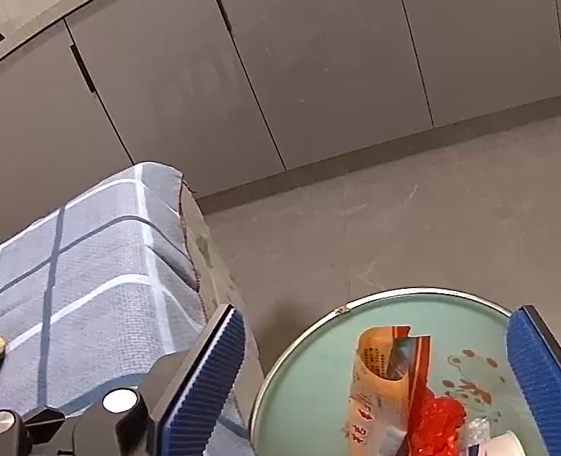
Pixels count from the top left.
Compared with the surface at (495, 354), the surface at (272, 70) is farther from the lens by 76.2 centimetres.
Compared with the surface at (380, 269), the surface at (23, 201) is farther from the lens by 45.9 centimetres.
Compared with the surface at (220, 389), the surface at (147, 17) is farther from the lens by 91.5 centimetres.
From the lens, the surface at (51, 32) is about 105.1 centimetres away.
The Euclidean distance from the surface at (23, 201) to the surface at (51, 32) measures 61.2 centimetres.
